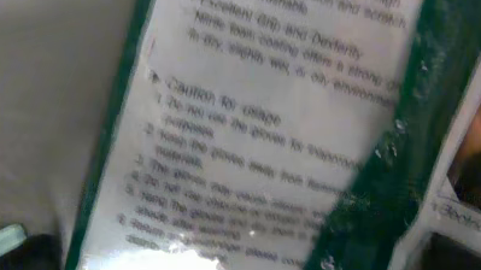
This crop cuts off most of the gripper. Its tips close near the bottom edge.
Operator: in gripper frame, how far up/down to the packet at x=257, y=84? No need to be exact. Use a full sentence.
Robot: The up/down offset of the packet at x=257, y=84 from the tool axis, in the end effector's frame, is 4 centimeters up.
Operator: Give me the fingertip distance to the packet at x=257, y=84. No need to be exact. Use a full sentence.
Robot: Measured at the fingertips, my distance to the packet at x=257, y=84 is 4 centimeters.
